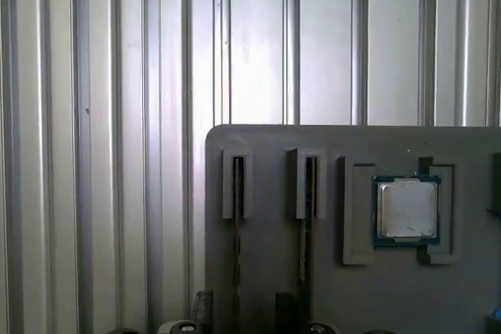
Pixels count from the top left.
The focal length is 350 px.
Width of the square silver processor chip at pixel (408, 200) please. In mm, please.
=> about 32 mm
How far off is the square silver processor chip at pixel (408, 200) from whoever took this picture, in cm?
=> about 18.0 cm
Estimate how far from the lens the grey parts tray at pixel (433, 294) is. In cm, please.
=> about 19.5 cm
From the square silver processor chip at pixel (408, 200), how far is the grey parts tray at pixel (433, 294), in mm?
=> about 60 mm
